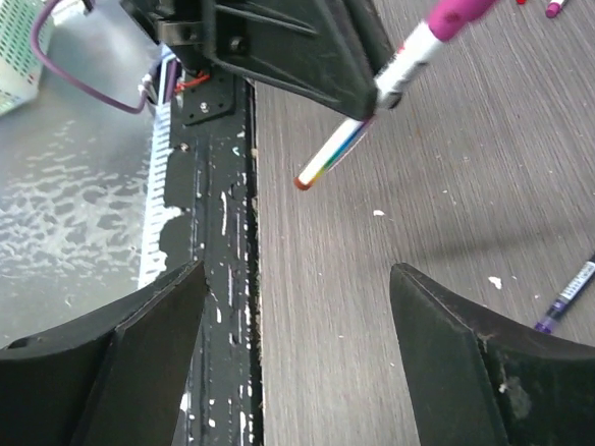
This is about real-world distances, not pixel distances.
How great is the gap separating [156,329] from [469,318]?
75mm

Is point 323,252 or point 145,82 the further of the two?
point 145,82

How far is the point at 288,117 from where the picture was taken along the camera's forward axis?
0.43m

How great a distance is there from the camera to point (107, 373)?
7.6 cm

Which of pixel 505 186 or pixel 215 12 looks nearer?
pixel 215 12

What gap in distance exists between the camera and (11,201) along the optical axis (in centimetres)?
55.9

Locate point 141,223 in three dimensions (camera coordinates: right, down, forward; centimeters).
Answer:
(-17.4, 0.1, 44.6)

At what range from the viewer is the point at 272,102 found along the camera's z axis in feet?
1.46

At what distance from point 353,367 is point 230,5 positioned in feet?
0.83

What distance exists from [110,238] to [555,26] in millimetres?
493

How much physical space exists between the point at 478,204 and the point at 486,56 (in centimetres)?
15.0

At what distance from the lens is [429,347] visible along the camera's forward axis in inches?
4.09

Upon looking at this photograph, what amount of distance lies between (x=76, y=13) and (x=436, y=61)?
0.66 metres

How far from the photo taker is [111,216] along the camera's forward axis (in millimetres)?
469

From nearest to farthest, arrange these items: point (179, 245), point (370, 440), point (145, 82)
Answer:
point (370, 440)
point (179, 245)
point (145, 82)

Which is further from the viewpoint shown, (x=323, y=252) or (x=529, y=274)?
(x=323, y=252)

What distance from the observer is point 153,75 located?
1.794 feet

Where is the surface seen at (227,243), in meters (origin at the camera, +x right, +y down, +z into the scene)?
(-0.068, 0.020, 0.393)

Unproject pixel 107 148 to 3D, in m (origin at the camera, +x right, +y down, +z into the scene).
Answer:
(-0.248, -0.098, 0.522)

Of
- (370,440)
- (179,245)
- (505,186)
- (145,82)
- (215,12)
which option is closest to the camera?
(215,12)

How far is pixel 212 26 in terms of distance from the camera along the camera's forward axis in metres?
0.17

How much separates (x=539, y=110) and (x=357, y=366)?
25.5 centimetres

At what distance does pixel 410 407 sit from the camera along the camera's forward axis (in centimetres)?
27.9
